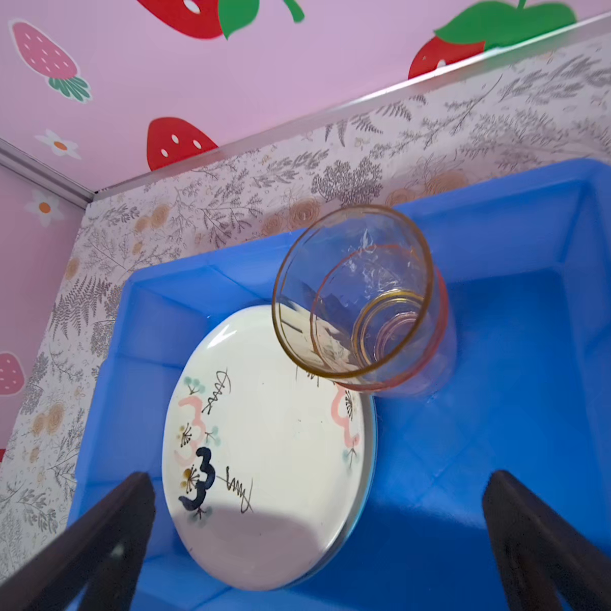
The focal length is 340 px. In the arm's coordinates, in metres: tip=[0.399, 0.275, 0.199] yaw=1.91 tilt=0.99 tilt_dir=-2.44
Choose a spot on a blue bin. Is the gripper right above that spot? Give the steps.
Blue bin: pixel (603, 179)
Going straight down, the gripper lands at: (437, 477)
Offset right in the image ≈ 0.110 m
Offset up in the image ≈ 0.117 m
Image right, in the arm's axes = (cos(yaw), sin(yaw)) = (cos(1.91), sin(1.91)) = (-0.333, 0.943)
Image up, in the arm's axes = (-sin(yaw), cos(yaw)) = (-0.943, -0.333)
Move = offset right × image right + offset up × image up = 0.110 × (-0.333, 0.943) + 0.117 × (-0.943, -0.333) = (-0.147, 0.065) m
New position = tip + move = (0.399, 0.275) + (-0.147, 0.065) = (0.252, 0.340) m
Length of the move = √((-0.147)² + 0.065²) = 0.161 m
Lined up (within 0.02 m)? 0.161 ≥ 0.02, so no
